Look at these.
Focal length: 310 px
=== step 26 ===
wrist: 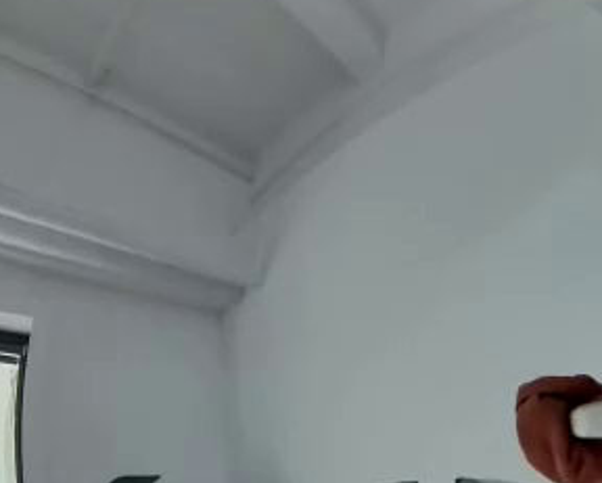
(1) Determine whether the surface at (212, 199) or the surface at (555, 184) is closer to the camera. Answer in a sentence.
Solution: That would be the surface at (555, 184).
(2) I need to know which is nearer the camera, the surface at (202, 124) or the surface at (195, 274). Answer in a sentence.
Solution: That's the surface at (195, 274).
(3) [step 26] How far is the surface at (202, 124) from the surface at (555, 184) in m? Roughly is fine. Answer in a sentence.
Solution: It comes to 2.5 m.
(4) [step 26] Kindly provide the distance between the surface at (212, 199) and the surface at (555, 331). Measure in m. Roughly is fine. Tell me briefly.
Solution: Roughly 2.4 m in a straight line.
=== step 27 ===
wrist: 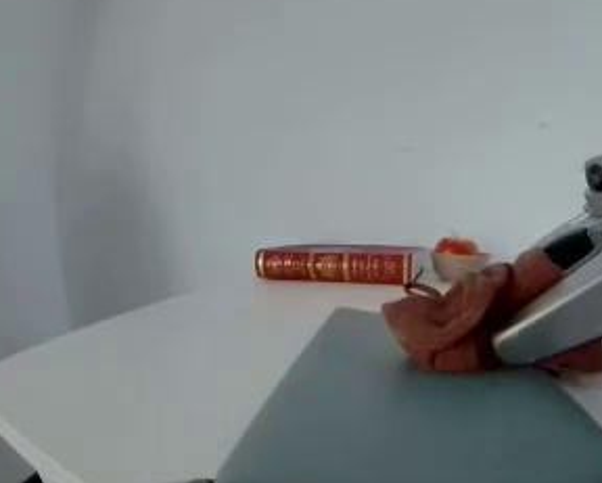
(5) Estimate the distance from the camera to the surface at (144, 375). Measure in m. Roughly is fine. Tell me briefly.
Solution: Somewhere near 0.2 m.
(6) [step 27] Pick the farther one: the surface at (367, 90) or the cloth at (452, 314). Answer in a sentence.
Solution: The farther one is the surface at (367, 90).
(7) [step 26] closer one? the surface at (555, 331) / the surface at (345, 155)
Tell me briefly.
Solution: The surface at (555, 331).
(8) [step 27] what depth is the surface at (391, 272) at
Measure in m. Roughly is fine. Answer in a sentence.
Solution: The surface at (391, 272) sits about 0.5 m away.
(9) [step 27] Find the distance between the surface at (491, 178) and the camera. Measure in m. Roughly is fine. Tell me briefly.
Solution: Somewhere near 0.6 m.
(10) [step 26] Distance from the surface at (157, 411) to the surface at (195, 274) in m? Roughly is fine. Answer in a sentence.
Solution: It's about 0.8 m.
